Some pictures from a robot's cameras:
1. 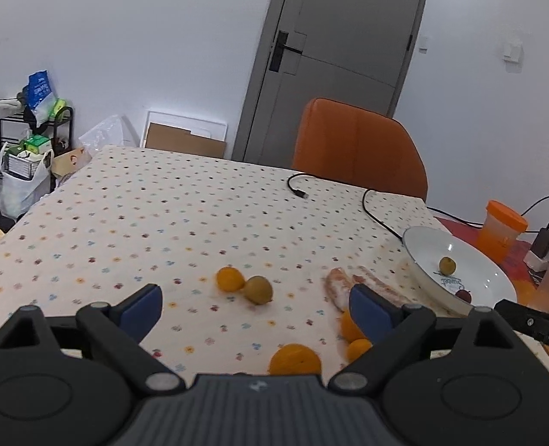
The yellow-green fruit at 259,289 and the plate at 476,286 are 36.5 centimeters apart.
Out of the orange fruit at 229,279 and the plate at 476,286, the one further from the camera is the plate.
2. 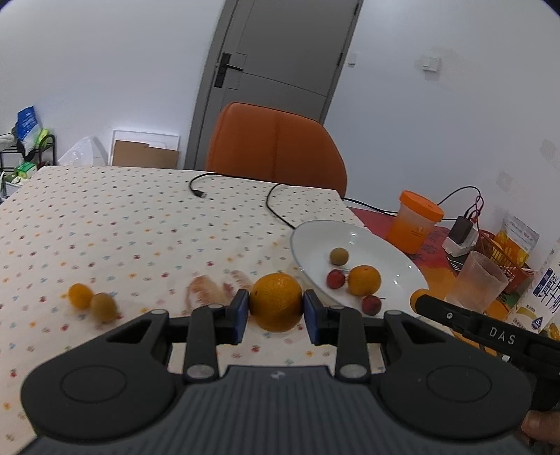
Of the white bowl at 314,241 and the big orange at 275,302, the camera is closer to the big orange.
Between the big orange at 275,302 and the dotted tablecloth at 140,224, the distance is 27.5 centimeters.
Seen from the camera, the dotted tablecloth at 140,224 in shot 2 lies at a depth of 32.7 centimeters.
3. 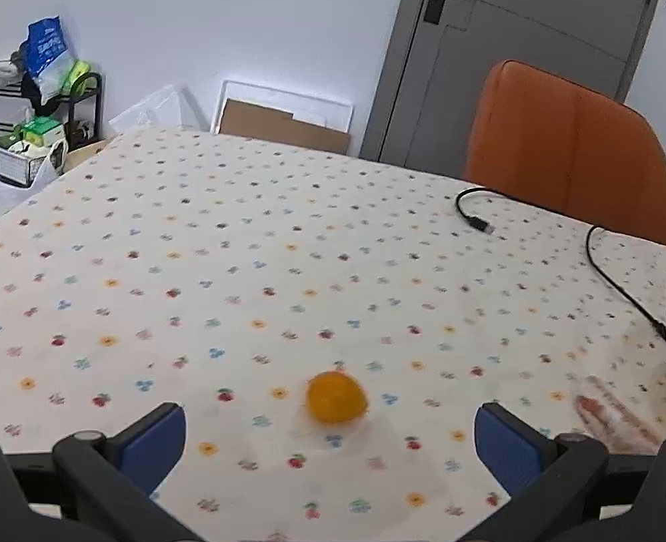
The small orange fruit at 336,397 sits 21.4 centimeters from the camera.
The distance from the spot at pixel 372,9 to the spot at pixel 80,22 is 109.2 centimeters.
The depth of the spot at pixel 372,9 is 152.3 centimeters.
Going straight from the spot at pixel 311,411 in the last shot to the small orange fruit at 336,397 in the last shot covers 1.4 centimeters.
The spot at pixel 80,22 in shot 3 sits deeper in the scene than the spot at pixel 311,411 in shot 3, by 131.7 centimeters.
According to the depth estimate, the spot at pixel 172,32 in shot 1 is 146.3 centimeters from the camera.
